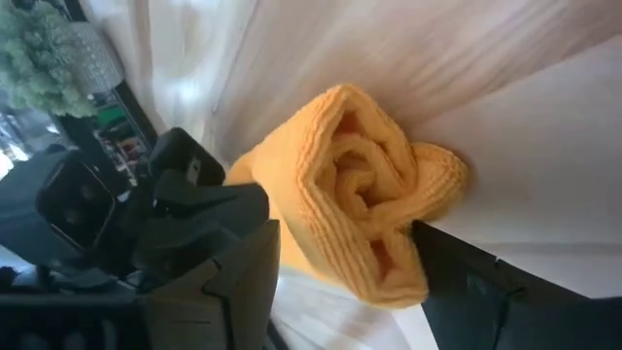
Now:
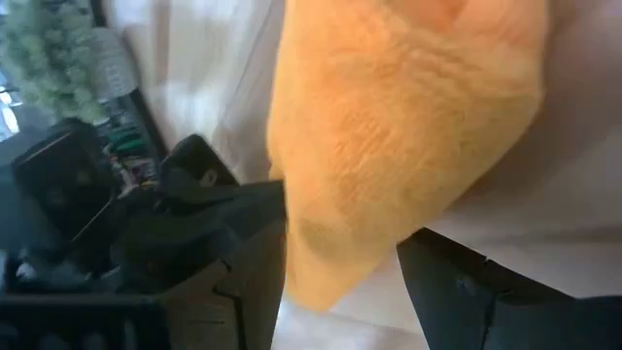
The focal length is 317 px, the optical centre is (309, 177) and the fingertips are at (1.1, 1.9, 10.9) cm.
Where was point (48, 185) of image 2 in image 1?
[61, 207]
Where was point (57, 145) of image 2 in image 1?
[60, 174]
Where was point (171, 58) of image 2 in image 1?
[153, 50]
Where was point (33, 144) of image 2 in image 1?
[44, 179]
